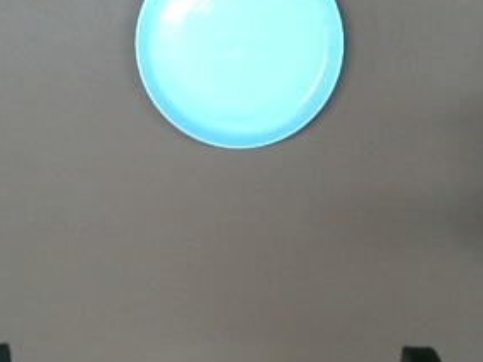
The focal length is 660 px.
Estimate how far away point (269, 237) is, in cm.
62.9
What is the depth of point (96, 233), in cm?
63.7
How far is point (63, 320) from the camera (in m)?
0.652
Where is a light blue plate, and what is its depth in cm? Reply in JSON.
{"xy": [238, 29], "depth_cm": 59.7}
